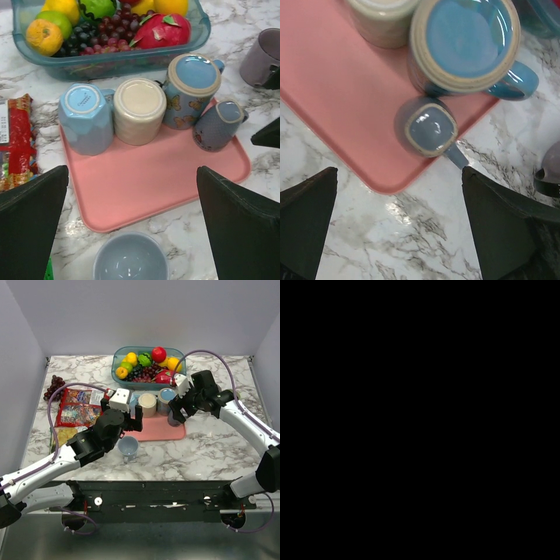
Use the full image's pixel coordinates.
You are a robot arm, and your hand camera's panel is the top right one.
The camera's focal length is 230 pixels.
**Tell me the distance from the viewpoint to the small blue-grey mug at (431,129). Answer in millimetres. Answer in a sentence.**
Looking through the camera, the small blue-grey mug at (431,129) is about 201 mm away.

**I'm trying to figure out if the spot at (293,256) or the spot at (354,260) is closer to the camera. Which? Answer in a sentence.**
Of the spot at (354,260) and the spot at (293,256), the one nearer the lens is the spot at (293,256).

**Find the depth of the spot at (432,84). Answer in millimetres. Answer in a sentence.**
In camera coordinates, the spot at (432,84) has a depth of 183 mm.

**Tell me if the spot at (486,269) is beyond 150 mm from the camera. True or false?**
false

